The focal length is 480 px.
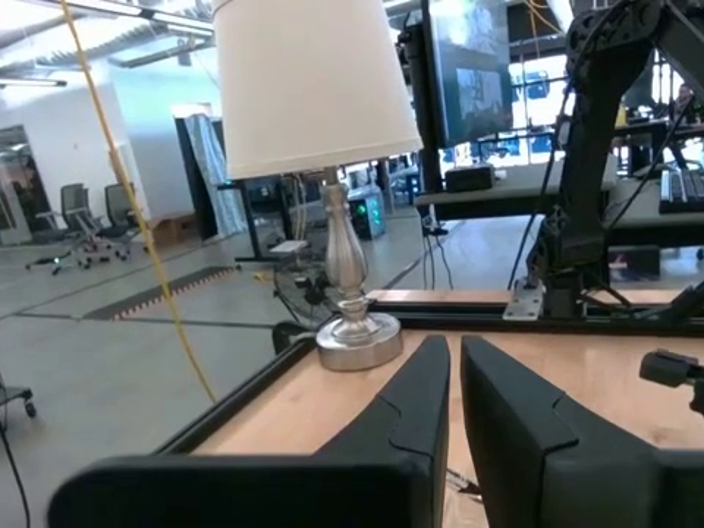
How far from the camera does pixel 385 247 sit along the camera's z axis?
4.860 meters

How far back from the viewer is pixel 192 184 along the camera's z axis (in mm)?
6553

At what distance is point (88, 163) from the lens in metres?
6.697

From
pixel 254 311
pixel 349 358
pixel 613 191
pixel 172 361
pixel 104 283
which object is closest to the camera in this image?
pixel 349 358

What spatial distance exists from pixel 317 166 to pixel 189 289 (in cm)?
468.8

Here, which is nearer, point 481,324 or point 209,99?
point 481,324

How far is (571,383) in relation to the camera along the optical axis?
541 mm

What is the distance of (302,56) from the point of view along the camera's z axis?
53.2 centimetres

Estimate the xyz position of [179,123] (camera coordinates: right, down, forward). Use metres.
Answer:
(-2.233, -1.835, 6.484)

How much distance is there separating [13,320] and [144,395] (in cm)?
289.1

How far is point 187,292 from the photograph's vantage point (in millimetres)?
4835

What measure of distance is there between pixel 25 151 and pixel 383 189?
183.24 inches

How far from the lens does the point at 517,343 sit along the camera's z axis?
26.05 inches

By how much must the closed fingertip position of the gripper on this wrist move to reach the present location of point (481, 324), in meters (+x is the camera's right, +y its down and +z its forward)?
(0.182, 0.075, 0.618)

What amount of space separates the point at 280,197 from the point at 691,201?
16.466 feet

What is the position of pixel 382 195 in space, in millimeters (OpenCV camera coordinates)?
(374, -818, 5709)

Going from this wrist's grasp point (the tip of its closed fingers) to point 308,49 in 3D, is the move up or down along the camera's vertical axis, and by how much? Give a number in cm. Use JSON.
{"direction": "up", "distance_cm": 25.7}

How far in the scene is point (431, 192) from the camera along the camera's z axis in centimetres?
122.8

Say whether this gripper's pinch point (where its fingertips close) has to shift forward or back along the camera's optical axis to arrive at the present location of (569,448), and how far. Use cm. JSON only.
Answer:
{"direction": "back", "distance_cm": 5.3}

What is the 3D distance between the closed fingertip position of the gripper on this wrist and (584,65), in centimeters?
47.6

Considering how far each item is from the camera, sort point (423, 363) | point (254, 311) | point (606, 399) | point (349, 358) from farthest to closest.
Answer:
1. point (254, 311)
2. point (349, 358)
3. point (606, 399)
4. point (423, 363)

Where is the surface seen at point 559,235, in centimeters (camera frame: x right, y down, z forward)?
(27.5, -3.8, 60.3)

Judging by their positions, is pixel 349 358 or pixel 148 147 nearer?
pixel 349 358

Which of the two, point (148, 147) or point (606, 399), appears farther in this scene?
point (148, 147)

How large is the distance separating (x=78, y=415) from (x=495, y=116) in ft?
8.638

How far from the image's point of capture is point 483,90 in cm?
128.8

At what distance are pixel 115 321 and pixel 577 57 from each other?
4.469 metres
